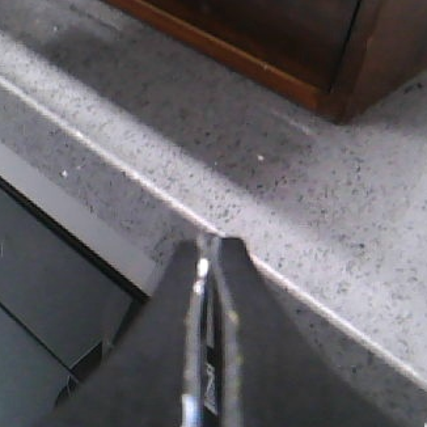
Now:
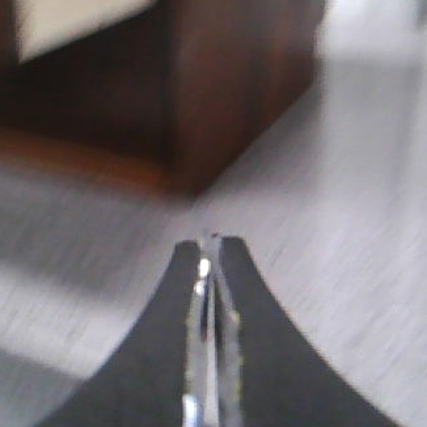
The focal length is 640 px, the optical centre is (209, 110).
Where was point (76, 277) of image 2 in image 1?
[228, 161]
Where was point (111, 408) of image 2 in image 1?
on the gripper
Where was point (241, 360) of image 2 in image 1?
on the gripper
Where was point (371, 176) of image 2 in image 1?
out of view
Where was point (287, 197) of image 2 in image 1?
out of view
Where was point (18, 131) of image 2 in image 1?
[192, 6]
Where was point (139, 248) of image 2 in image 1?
[288, 151]
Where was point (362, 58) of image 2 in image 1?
out of view
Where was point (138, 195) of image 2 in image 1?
[292, 100]
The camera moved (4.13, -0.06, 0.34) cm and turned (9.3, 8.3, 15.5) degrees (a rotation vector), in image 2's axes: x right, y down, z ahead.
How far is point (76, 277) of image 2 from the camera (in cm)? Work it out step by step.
Same point in image 1: (228, 161)
Lens distortion: small
With the camera's turn undone = (228, 161) rotated by (-9.3, -8.3, -15.5) degrees = (163, 273)
Parallax in x = 163 − 76 = 87 px
Pixels from centre = 163 − 209 = -46 px
Depth = (focal length × move right − pixels from centre × move ahead) / parallax = (640 × 4.13 − (-46) × 0.34) / 87 = (2643.2 − (-15.64)) / 87 = 2658.84 / 87 = 30.6 cm
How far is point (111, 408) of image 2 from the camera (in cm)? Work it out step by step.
Same point in image 1: it moves with the camera, so can't triangulate
Depth by eye ≈ 6.6 cm
